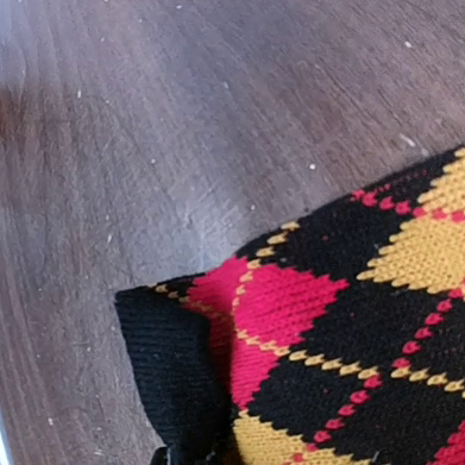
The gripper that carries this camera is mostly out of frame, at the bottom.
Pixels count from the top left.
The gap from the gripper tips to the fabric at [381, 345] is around 5.7 cm.
